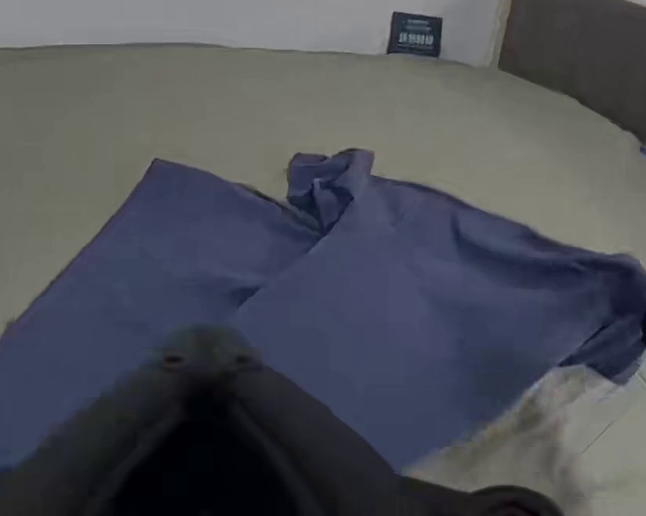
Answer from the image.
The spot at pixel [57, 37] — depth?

88.3 centimetres

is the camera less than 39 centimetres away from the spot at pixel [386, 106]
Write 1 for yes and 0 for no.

0

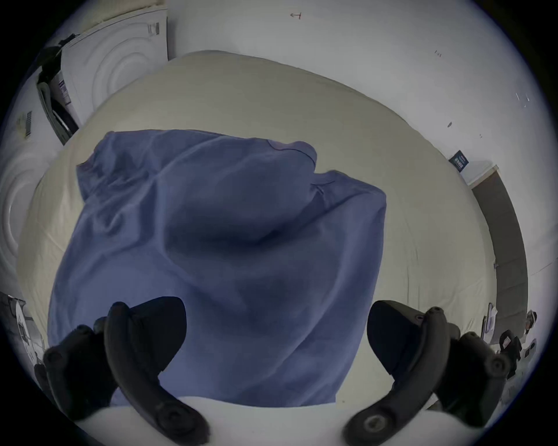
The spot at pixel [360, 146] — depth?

30.4 centimetres

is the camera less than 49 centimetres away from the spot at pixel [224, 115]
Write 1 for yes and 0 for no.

1

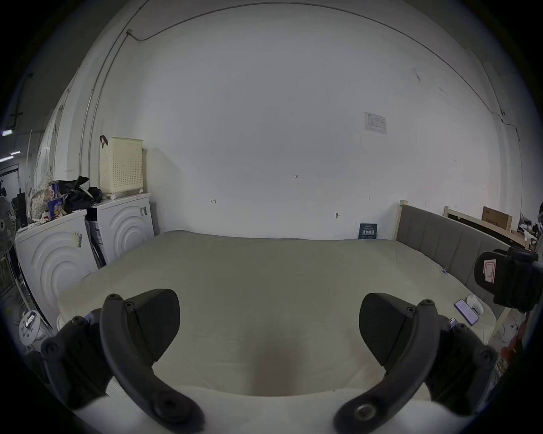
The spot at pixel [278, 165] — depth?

113.1 centimetres

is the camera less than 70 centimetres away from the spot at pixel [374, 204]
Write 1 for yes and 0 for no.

0

